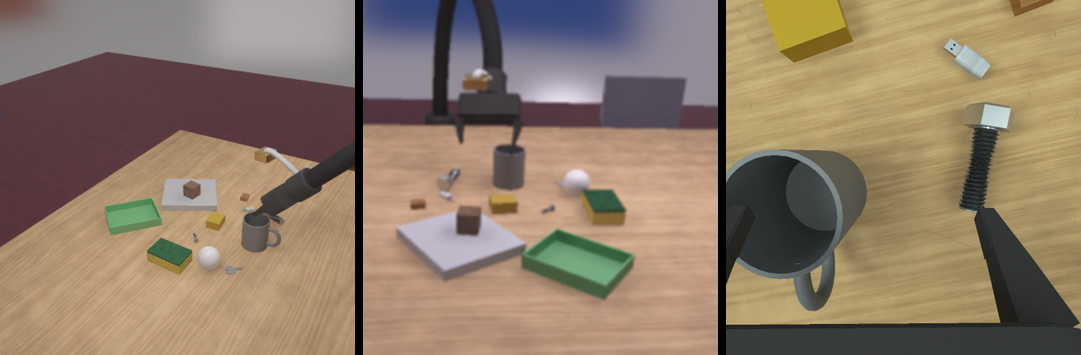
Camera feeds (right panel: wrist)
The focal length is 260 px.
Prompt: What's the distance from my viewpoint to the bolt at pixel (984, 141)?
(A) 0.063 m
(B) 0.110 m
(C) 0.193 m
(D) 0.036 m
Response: C

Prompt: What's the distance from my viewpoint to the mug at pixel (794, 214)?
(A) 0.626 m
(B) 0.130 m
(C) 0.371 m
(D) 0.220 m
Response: D

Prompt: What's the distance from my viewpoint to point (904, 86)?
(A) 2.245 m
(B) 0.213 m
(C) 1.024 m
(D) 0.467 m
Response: B

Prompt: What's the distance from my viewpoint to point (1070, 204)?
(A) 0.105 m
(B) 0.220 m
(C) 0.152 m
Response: B

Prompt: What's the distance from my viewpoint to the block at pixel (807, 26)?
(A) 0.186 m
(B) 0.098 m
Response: A

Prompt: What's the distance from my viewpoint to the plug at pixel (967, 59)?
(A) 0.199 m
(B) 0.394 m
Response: A

